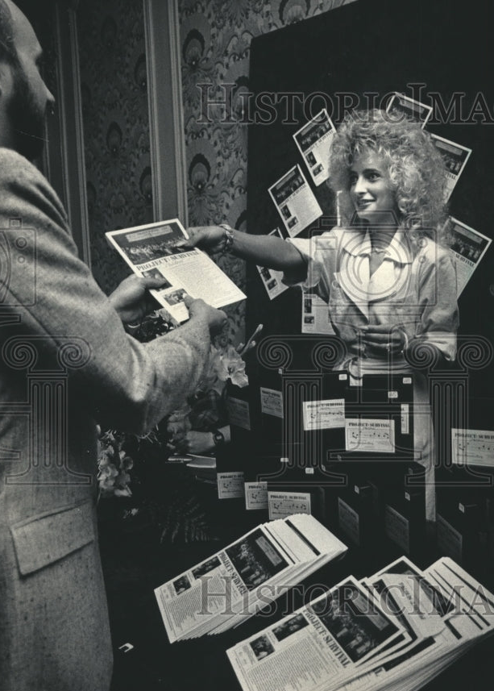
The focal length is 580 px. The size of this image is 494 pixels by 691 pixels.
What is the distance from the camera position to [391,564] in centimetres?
122

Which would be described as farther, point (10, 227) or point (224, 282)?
point (224, 282)

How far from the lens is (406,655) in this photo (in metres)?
0.98

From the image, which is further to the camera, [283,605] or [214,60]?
[214,60]

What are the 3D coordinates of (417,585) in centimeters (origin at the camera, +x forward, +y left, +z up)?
(115, -34, -48)

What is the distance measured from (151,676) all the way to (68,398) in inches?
23.2

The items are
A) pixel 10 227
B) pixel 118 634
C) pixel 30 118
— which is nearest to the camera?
pixel 10 227

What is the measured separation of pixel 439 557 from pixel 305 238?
81cm

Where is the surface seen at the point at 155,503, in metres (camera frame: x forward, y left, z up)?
(1.36, 0.22, -0.37)

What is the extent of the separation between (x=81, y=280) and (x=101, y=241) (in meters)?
0.77

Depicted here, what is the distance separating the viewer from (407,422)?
1286 mm

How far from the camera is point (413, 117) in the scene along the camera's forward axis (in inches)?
51.1

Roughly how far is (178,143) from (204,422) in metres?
0.70

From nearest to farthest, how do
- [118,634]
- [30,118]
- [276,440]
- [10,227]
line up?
[10,227] → [30,118] → [118,634] → [276,440]

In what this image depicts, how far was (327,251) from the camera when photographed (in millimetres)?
1431

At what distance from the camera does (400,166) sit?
4.24 feet

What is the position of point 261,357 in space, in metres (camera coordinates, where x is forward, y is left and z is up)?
(1.51, -0.04, -0.03)

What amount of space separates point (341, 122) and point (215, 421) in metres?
0.79

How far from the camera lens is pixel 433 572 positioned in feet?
3.88

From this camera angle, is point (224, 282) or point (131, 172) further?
point (131, 172)

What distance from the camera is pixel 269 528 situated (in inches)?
52.1

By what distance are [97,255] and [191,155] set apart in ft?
1.14

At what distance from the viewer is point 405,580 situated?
1.16m
